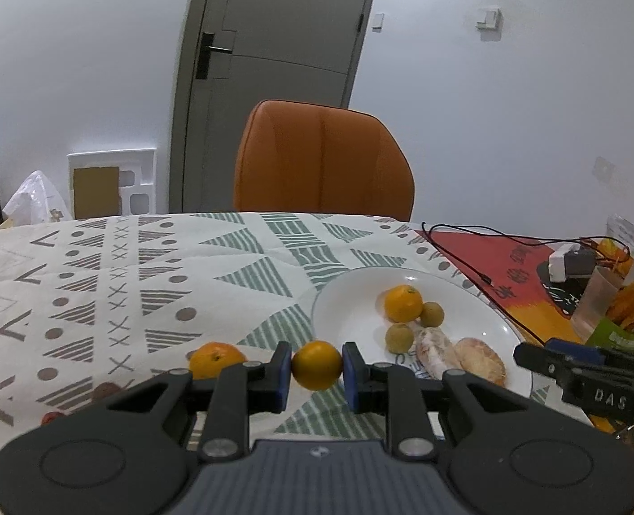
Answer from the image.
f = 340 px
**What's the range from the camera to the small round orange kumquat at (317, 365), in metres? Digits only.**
0.129

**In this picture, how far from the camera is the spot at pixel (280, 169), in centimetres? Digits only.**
68.5

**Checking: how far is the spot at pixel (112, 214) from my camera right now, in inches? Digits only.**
55.1

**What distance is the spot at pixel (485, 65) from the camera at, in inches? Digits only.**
33.5

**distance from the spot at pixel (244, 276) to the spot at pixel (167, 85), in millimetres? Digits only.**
1378

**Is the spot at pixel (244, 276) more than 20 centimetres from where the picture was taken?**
Yes.

